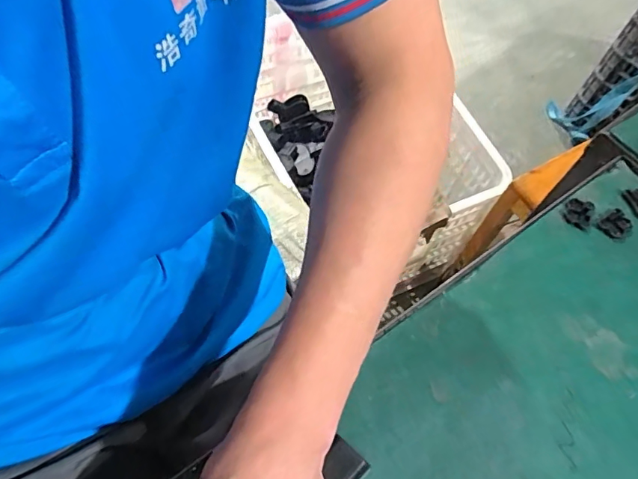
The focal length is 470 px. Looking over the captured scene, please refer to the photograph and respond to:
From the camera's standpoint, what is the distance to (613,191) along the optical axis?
0.46m

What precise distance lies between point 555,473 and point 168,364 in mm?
309

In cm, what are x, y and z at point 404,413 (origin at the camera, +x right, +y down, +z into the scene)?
(6.4, 13.2, 34.0)

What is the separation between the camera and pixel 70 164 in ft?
0.68

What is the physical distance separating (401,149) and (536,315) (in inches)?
8.87

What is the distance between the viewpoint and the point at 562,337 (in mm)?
379

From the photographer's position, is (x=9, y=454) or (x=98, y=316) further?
(x=9, y=454)

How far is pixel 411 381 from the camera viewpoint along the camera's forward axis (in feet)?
1.16

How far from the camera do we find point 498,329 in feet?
1.25

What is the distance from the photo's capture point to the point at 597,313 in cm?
39.4

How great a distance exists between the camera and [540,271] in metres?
0.41

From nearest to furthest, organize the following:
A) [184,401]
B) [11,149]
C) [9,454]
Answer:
[11,149]
[9,454]
[184,401]

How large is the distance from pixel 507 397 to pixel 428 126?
0.22 metres

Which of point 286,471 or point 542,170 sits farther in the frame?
point 542,170

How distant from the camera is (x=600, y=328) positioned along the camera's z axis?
0.39 m

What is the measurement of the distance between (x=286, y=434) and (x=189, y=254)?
0.17 meters

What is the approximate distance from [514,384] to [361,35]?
10.84 inches

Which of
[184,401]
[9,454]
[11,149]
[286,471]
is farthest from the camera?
[184,401]

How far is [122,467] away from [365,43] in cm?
42.4

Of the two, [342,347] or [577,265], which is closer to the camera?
[342,347]

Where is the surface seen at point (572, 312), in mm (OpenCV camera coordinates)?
(216, 64, 392)

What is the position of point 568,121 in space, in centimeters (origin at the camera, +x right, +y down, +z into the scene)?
(78.7, -36.2, 151.5)

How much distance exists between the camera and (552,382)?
1.177 feet
